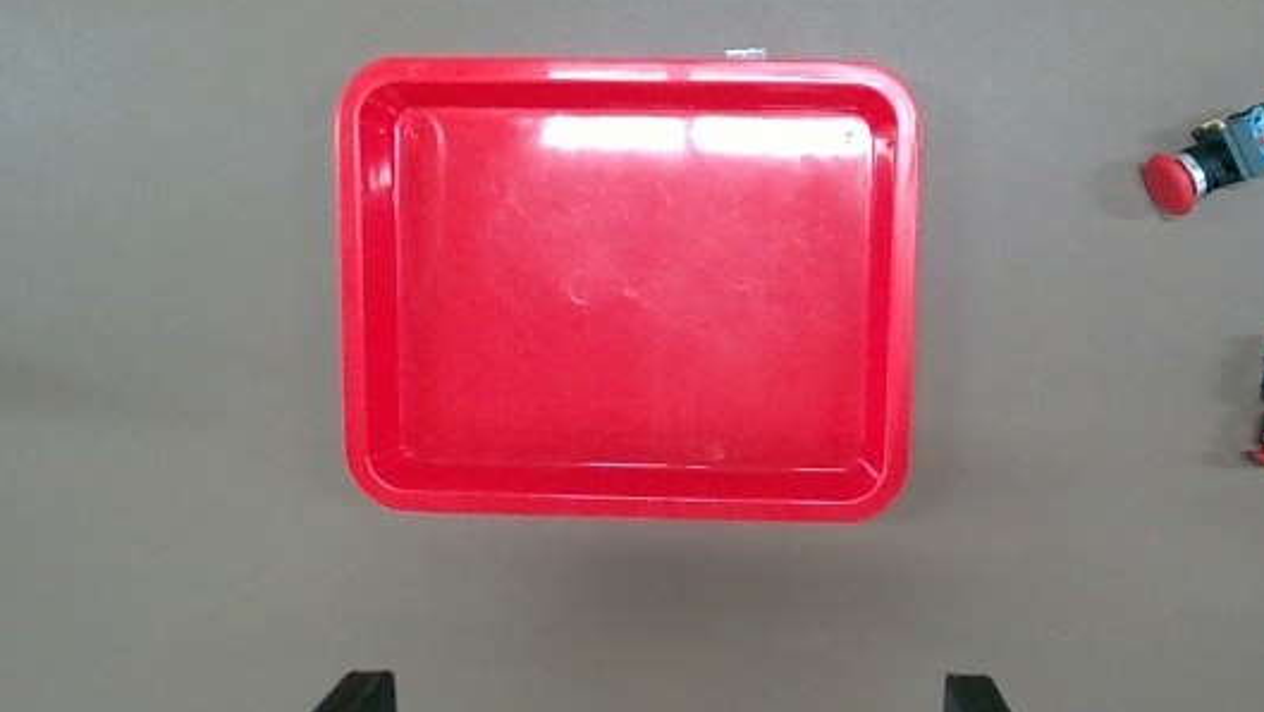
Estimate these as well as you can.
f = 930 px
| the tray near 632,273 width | 33 centimetres |
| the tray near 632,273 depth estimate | 57 centimetres |
